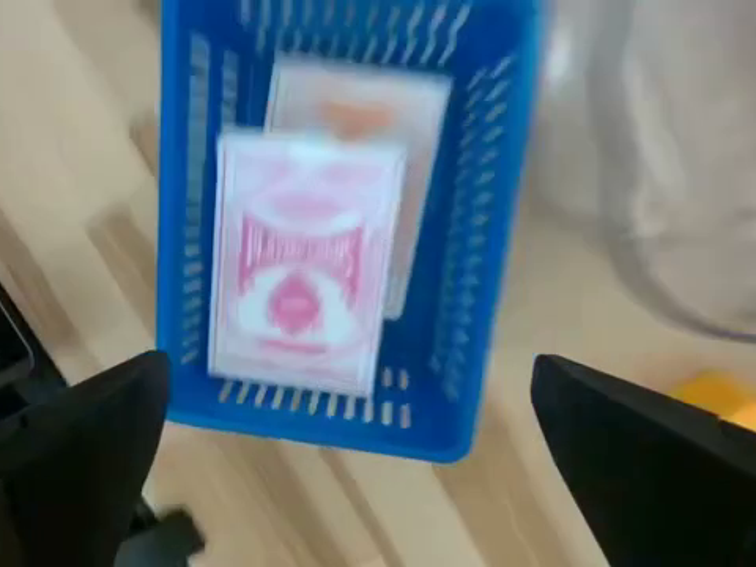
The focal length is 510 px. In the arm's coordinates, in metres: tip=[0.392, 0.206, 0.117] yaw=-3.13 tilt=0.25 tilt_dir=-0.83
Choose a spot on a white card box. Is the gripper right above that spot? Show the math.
White card box: at (306, 276)
Going straight down, the gripper lands at: (371, 303)
Error right in the image ≈ -0.024 m
Error up in the image ≈ 0.009 m
Image right, in the arm's axes = (cos(yaw), sin(yaw)) = (cos(-3.13), sin(-3.13)) = (-1.000, -0.012)
Image up, in the arm's axes = (-sin(yaw), cos(yaw)) = (0.012, -1.000)
Move = error right · image right + error up · image up = -0.024 · (-1.000, -0.012) + 0.009 · (0.012, -1.000) = (0.024, -0.009) m
New position = tip + move = (0.392, 0.206) + (0.024, -0.009) = (0.416, 0.197) m
Length of the move = √(0.024² + (-0.009)²) = 0.026 m
Lined up (within 0.02 m)? 0.026 ≥ 0.02, so no
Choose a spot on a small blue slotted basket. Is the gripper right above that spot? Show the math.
Small blue slotted basket: at (485, 237)
Going straight down, the gripper lands at: (371, 303)
Error right in the image ≈ 0.035 m
Error up in the image ≈ 0.025 m
Image right, in the arm's axes = (cos(yaw), sin(yaw)) = (cos(-3.13), sin(-3.13)) = (-1.000, -0.012)
Image up, in the arm's axes = (-sin(yaw), cos(yaw)) = (0.012, -1.000)
Move = error right · image right + error up · image up = 0.035 · (-1.000, -0.012) + 0.025 · (0.012, -1.000) = (-0.035, -0.025) m
New position = tip + move = (0.392, 0.206) + (-0.035, -0.025) = (0.357, 0.181) m
Length of the move = √((-0.035)² + (-0.025)²) = 0.043 m
Lined up (within 0.02 m)? 0.043 ≥ 0.02, so no
